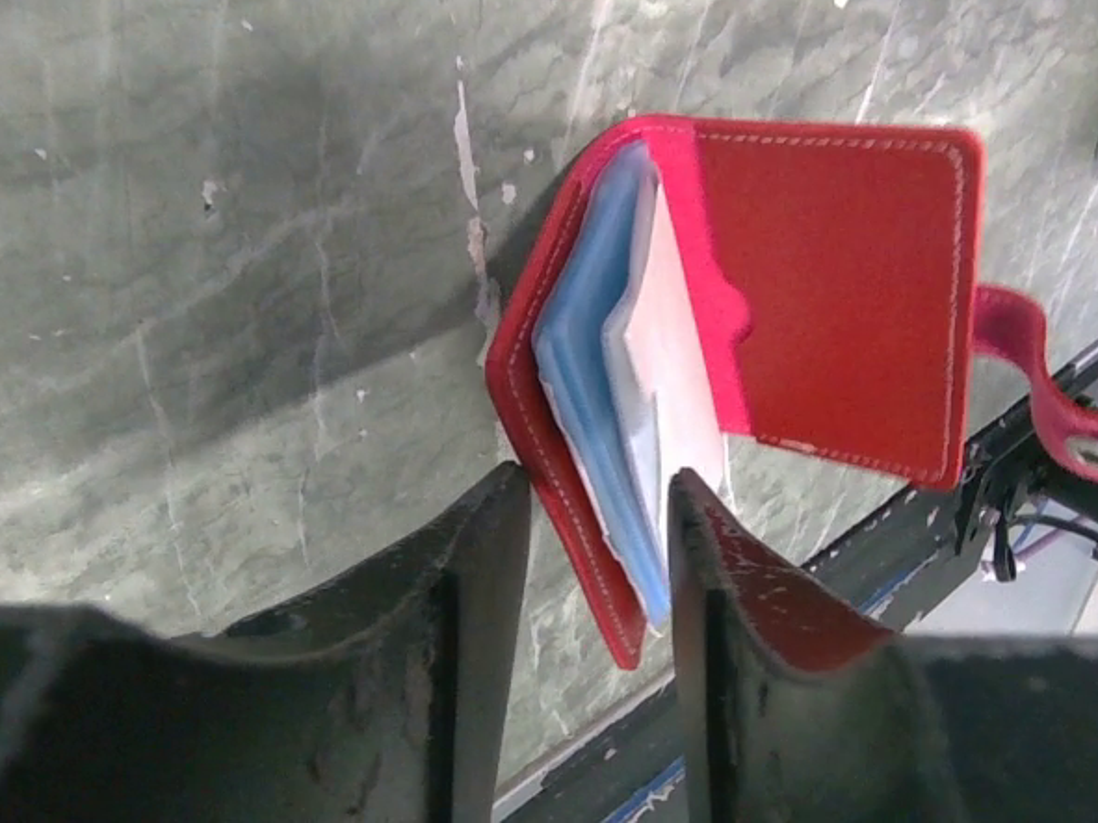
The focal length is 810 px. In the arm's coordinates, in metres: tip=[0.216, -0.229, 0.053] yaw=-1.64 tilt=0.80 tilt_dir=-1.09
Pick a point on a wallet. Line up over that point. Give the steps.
Wallet: at (825, 210)
Where the gripper would land: (593, 474)
Error right in the image ≈ 0.053 m
Error up in the image ≈ 0.042 m
Image right, in the arm's axes = (cos(yaw), sin(yaw)) = (cos(-1.64), sin(-1.64)) = (-0.069, -0.998)
Image up, in the arm's axes = (-sin(yaw), cos(yaw)) = (0.998, -0.069)
Move = error right × image right + error up × image up = 0.053 × (-0.069, -0.998) + 0.042 × (0.998, -0.069) = (0.038, -0.056) m
New position = tip + move = (0.216, -0.229) + (0.038, -0.056) = (0.254, -0.285) m
Length of the move = √(0.038² + (-0.056)²) = 0.068 m
Lined up before moving (within 0.02 m)? 0.068 ≥ 0.02, so no
